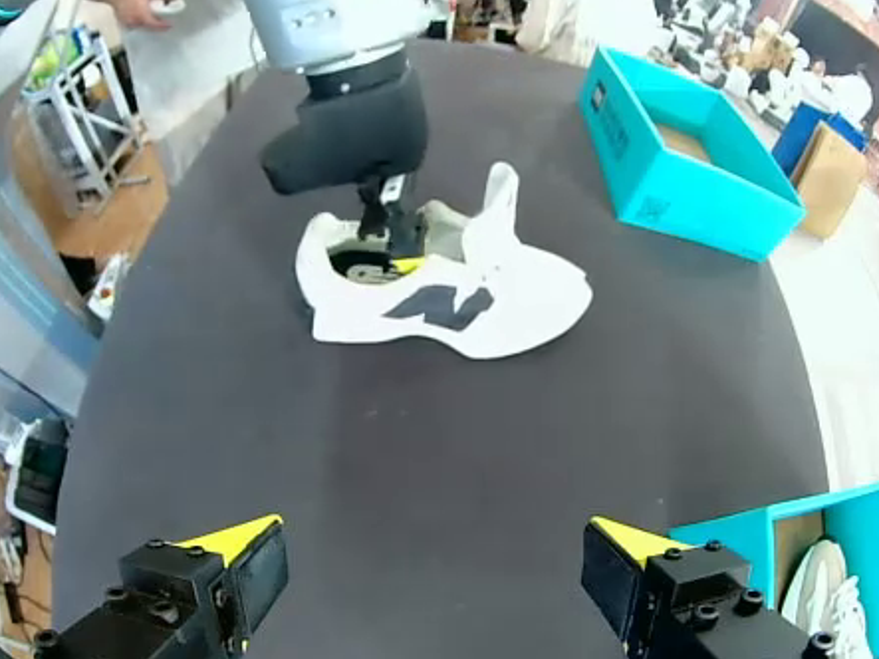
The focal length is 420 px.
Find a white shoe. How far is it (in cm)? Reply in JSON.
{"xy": [491, 296], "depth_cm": 36.7}
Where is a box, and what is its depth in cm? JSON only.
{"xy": [723, 197], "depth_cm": 43.7}
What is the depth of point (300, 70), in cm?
17.3
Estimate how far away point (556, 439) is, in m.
0.386
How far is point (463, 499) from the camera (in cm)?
35.6
